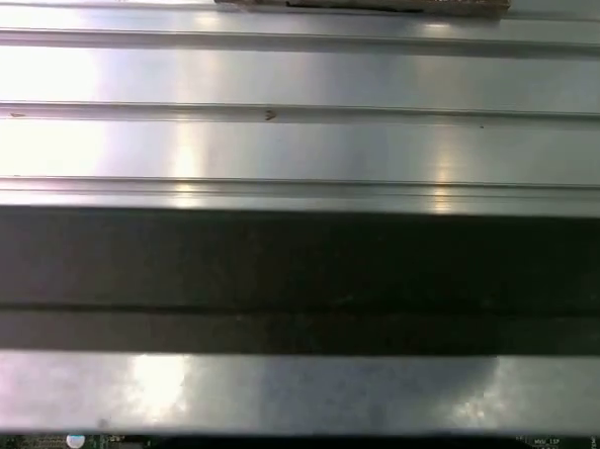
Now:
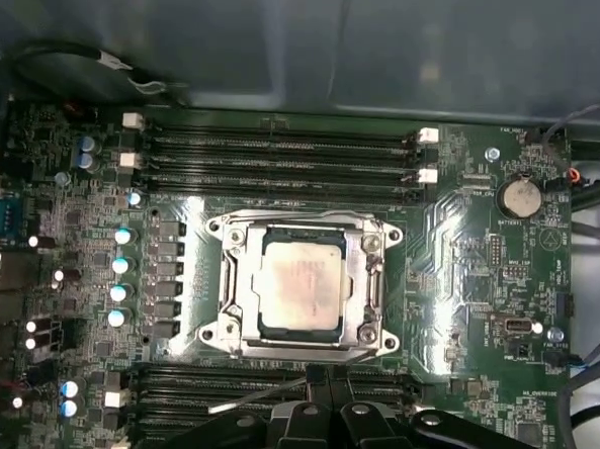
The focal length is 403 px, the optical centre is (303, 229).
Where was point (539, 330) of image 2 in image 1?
out of view
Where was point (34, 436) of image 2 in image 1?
out of view
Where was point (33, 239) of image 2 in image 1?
out of view
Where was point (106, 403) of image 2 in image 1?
out of view
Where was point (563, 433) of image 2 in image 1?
out of view
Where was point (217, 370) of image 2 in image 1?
out of view
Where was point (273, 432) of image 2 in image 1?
on the gripper
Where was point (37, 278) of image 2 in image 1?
out of view
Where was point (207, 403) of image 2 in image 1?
out of view
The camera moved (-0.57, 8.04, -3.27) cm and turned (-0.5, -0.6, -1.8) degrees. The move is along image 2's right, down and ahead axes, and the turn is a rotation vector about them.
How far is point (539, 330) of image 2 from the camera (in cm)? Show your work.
Same point in image 1: out of view, so can't triangulate
Depth ≈ 19.7 cm
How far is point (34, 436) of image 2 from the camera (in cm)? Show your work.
Same point in image 1: out of view, so can't triangulate
Depth ≈ 20.1 cm
